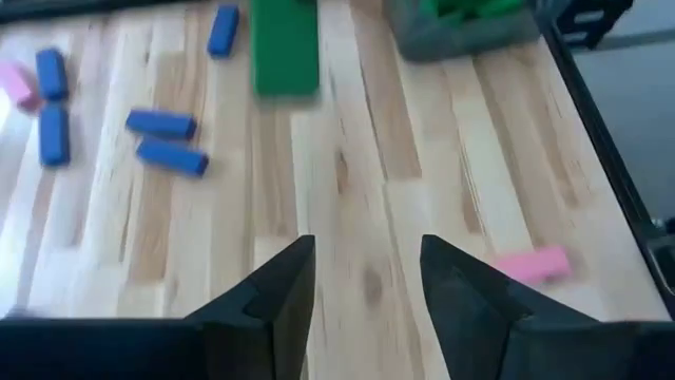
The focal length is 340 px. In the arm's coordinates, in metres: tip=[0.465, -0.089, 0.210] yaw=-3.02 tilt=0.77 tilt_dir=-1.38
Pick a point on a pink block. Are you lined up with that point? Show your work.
Pink block: pixel (531, 267)
Going straight down, the gripper lands at: (370, 313)
Gap right in the image ~ 0.144 m
Gap up in the image ~ 0.035 m
Image right, in the arm's axes = (cos(yaw), sin(yaw)) = (cos(-3.02), sin(-3.02)) = (-0.993, -0.121)
Image up, in the arm's axes = (-sin(yaw), cos(yaw)) = (0.121, -0.993)
Move = gap right * image right + gap up * image up = 0.144 * (-0.993, -0.121) + 0.035 * (0.121, -0.993) = (-0.139, -0.052) m
New position = tip + move = (0.465, -0.089) + (-0.139, -0.052) = (0.326, -0.141) m
Distance to move = sqrt((-0.139)**2 + (-0.052)**2) = 0.148 m
Lined up (within 0.02 m)? 0.148 >= 0.02, so no
